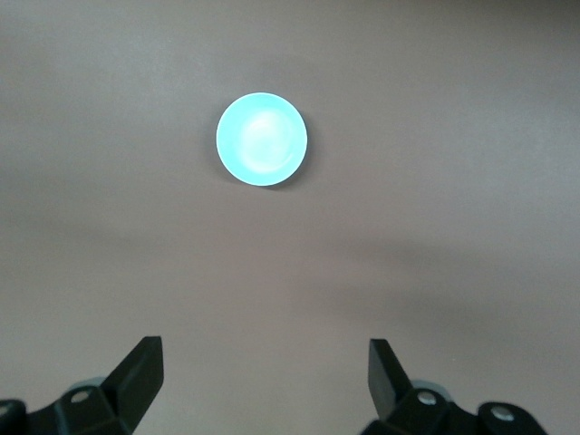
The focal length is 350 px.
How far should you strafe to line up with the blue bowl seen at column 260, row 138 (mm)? 31 mm to the left
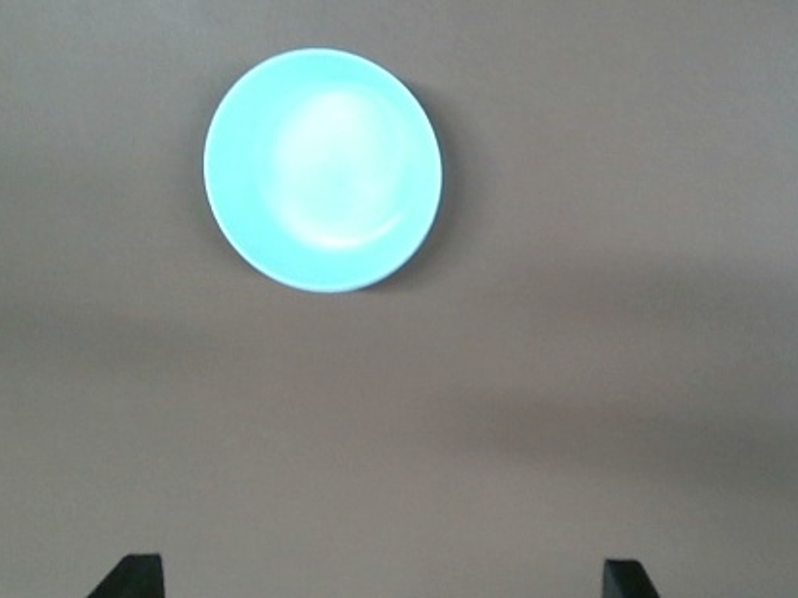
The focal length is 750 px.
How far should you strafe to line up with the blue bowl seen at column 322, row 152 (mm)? 51 mm to the left
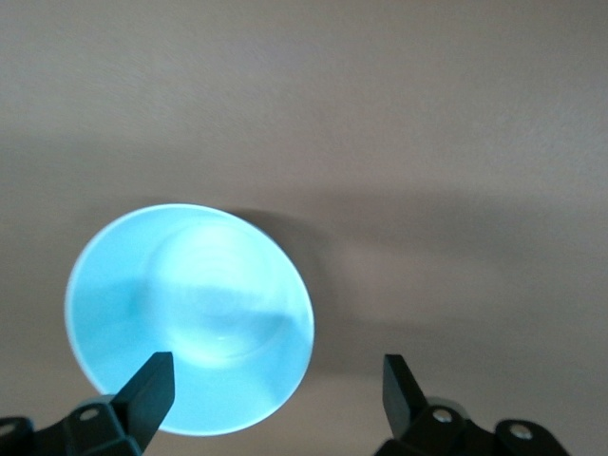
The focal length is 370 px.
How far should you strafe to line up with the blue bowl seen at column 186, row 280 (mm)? 57 mm to the left
